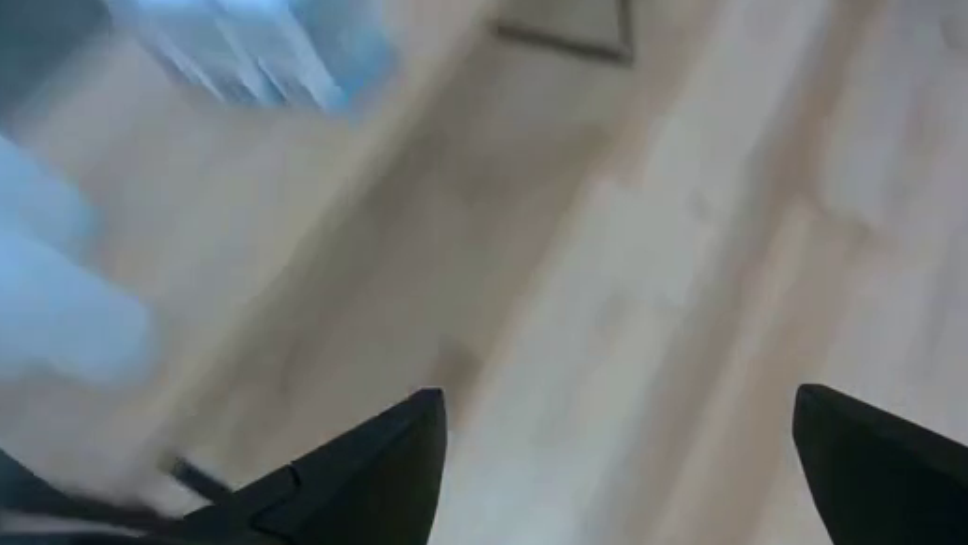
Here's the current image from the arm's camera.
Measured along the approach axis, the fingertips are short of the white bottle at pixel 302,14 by 15.4 centimeters.
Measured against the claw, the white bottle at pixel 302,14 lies left.
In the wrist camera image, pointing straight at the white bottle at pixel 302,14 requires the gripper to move up.
